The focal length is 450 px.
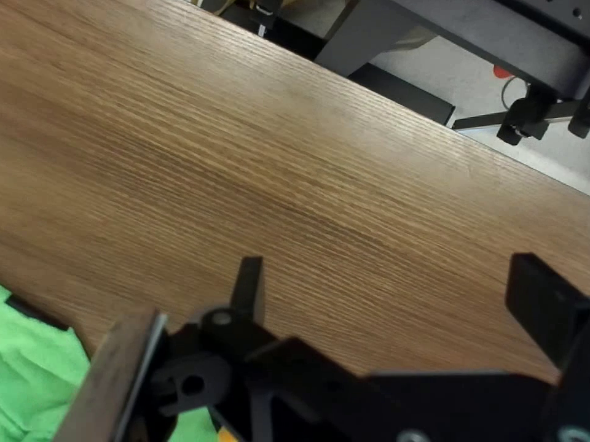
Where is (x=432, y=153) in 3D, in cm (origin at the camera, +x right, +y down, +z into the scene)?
(11.5, -5.6, 37.2)

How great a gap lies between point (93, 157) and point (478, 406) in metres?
0.343

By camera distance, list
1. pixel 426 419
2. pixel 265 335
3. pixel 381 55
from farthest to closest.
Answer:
pixel 381 55 → pixel 265 335 → pixel 426 419

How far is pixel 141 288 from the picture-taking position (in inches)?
14.92

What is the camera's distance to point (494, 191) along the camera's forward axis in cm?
38.0

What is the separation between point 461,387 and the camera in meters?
0.090

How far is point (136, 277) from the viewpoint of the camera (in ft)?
1.239

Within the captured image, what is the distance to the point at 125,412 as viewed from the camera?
84 millimetres

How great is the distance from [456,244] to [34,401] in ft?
1.260

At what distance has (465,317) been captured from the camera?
1.289 ft

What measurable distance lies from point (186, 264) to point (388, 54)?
3.119 ft

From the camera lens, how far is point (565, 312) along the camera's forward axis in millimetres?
125

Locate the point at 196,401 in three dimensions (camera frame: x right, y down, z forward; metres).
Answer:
(-0.025, 0.046, 0.117)

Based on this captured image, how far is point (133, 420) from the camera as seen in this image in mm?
84

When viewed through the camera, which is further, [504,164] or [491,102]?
[491,102]

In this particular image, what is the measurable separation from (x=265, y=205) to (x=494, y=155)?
198 millimetres

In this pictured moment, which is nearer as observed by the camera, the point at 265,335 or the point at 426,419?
the point at 426,419

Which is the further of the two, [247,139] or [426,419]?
[247,139]

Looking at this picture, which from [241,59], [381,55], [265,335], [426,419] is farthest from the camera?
[381,55]

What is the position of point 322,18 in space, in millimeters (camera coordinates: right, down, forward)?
(69, -492, 1096)

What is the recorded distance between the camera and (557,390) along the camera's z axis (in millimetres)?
79

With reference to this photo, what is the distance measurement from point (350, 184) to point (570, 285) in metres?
0.249

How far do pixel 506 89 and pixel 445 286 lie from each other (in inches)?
39.01
